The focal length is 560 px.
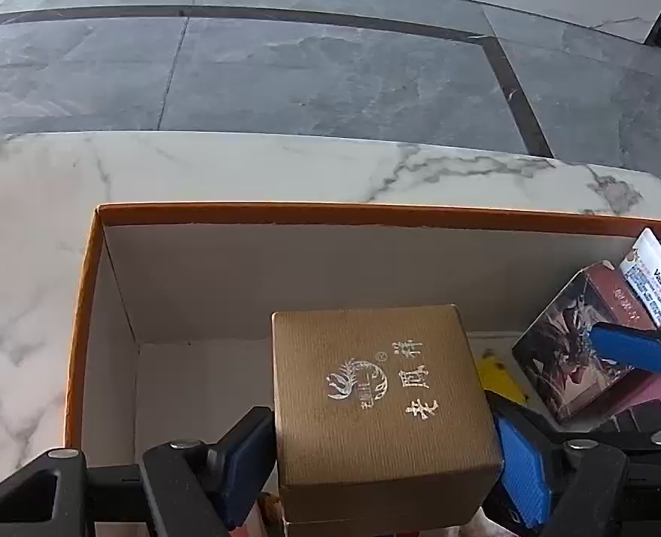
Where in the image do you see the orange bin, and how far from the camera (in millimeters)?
[386,215], 237 millimeters

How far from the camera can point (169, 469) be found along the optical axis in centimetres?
9.2

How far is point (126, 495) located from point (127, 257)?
6.22 inches

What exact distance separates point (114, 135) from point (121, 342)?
209 mm

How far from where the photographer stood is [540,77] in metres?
1.315

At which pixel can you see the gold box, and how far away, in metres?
(379, 400), 0.135 metres

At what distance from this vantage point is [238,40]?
1.203 meters

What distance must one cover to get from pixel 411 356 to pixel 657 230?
0.203 meters

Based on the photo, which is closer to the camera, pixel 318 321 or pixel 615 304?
pixel 318 321

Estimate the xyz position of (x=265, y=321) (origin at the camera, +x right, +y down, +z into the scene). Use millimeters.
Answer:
(-35, 28, 298)

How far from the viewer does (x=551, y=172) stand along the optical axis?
0.453 meters

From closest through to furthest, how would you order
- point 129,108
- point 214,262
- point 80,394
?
point 80,394, point 214,262, point 129,108

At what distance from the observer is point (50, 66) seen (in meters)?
1.082

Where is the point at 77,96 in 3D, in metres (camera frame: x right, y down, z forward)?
(-0.525, -0.352, 1.035)

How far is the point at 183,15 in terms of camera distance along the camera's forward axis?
1239mm

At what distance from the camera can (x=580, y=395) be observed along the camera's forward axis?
0.283 metres

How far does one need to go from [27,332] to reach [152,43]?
3.419ft

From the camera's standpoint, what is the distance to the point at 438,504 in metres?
0.135

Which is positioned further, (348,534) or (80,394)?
(80,394)
